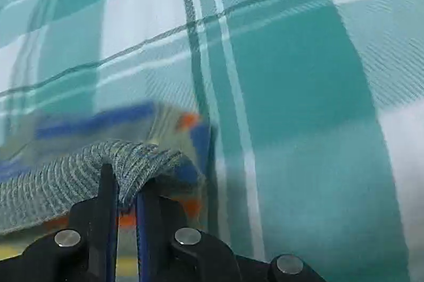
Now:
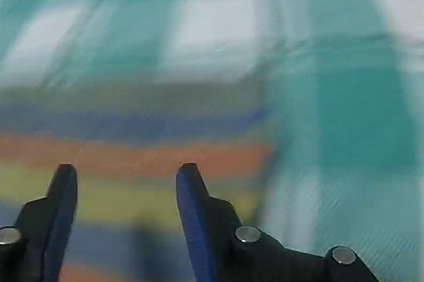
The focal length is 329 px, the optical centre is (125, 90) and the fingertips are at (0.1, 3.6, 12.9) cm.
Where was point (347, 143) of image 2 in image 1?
[286, 106]
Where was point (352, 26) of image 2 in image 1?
out of view
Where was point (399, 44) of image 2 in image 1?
out of view
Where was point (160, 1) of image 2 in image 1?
[94, 3]
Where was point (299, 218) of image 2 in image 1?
[244, 199]
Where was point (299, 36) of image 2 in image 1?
[225, 0]
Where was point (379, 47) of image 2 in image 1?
out of view
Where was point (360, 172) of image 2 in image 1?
[304, 132]
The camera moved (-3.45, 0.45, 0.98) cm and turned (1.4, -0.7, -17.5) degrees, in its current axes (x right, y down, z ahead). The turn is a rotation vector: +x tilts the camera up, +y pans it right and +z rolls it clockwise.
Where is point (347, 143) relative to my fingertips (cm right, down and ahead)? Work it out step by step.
In image 1: (286, 106)
Lens distortion: too large to triangulate
Depth by eye ≈ 14.0 cm
Right of the camera ≈ 11.4 cm
Down from the camera ≈ 2.7 cm
From the fingertips = (right, down, depth) - fingertips = (11.4, 2.7, 14.0) - (0.1, 3.6, 12.9) = (11.3, -0.9, 1.1) cm
Between the fingers? no
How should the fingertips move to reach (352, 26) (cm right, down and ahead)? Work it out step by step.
In image 1: out of view, so can't triangulate
Depth by eye ≈ 18.3 cm
Right of the camera ≈ 15.6 cm
Down from the camera ≈ -4.4 cm
From the fingertips = (right, down, depth) - fingertips = (15.6, -4.4, 18.3) - (0.1, 3.6, 12.9) = (15.5, -8.0, 5.4) cm
Between the fingers? no
